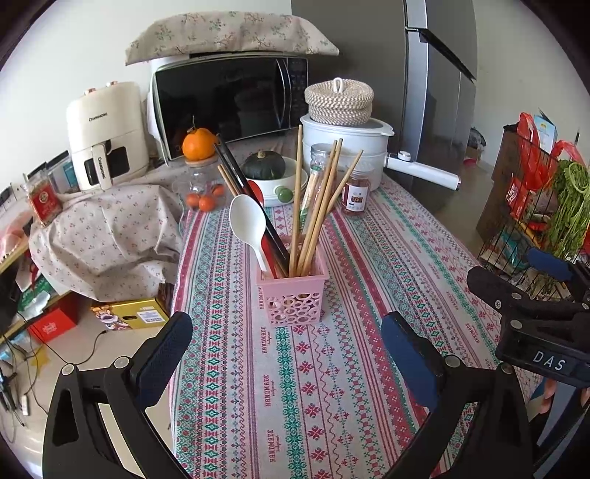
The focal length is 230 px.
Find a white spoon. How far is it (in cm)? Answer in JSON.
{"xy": [246, 217], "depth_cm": 22.8}
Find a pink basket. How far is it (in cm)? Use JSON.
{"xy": [291, 301], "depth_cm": 26.6}
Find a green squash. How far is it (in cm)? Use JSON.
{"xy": [263, 165], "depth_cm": 48.0}
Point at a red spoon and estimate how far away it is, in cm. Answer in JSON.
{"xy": [254, 186], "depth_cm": 26.1}
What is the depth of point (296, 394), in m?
0.227
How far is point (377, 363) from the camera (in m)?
0.248
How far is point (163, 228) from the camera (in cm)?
56.3
